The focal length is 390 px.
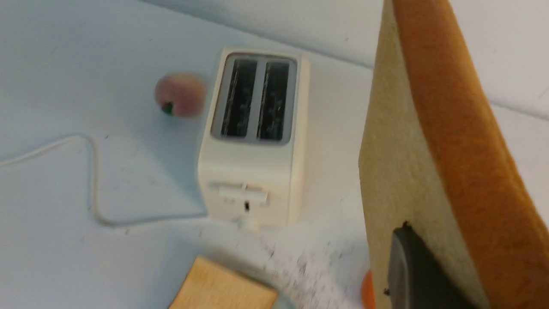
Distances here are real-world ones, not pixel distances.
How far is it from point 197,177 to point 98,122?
31.5 centimetres

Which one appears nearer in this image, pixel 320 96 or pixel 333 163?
pixel 333 163

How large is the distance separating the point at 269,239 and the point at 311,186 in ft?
0.345

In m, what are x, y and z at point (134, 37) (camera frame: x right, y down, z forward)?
(-0.290, -0.242, 0.763)

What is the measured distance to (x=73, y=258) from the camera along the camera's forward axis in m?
0.541

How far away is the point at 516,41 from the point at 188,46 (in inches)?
22.25

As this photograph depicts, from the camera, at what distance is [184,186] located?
0.598m

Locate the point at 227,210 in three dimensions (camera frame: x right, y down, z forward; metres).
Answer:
(-0.071, 0.063, 0.504)

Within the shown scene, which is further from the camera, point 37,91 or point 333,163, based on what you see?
point 37,91

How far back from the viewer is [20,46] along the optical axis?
74.8cm

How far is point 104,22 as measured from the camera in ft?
2.575

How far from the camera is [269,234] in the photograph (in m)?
0.562

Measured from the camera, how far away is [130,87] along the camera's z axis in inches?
27.52

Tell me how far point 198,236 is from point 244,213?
98mm

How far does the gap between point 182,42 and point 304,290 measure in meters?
0.519

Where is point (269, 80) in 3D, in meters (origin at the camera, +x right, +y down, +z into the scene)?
(-0.017, -0.107, 0.510)

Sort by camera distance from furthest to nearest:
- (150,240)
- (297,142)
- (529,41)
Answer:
(529,41) > (150,240) > (297,142)

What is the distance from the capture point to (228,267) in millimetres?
536

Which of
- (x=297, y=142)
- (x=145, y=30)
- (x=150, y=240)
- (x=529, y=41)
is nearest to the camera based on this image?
(x=297, y=142)

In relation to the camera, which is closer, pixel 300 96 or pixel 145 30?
pixel 300 96

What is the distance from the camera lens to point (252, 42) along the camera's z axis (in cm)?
76.1

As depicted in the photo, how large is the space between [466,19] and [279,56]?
31.4cm

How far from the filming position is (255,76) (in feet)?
1.661
